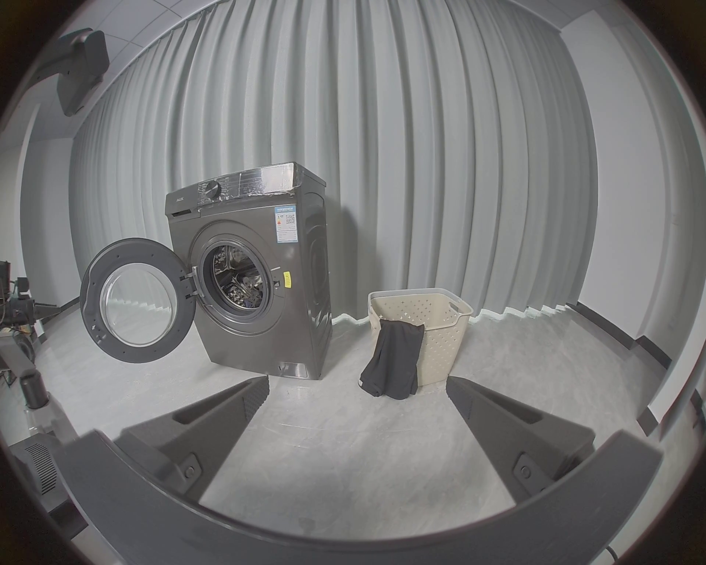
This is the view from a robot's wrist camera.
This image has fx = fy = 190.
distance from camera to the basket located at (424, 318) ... 892 millimeters.
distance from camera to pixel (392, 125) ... 853 millimeters.
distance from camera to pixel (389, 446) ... 502 millimeters.
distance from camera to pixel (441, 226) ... 1057 millimeters.
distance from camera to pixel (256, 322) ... 682 millimeters.
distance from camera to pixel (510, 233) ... 1017 millimeters.
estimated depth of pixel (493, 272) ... 1150 millimeters.
